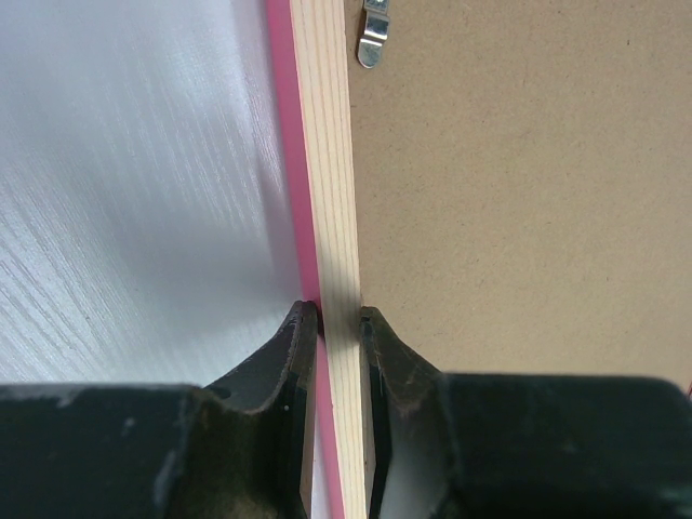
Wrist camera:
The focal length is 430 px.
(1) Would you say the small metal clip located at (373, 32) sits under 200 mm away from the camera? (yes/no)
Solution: yes
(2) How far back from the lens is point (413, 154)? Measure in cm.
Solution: approx. 14.2 cm
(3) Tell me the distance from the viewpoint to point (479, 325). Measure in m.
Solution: approx. 0.194 m
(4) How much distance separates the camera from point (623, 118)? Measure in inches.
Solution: approx. 7.1 in
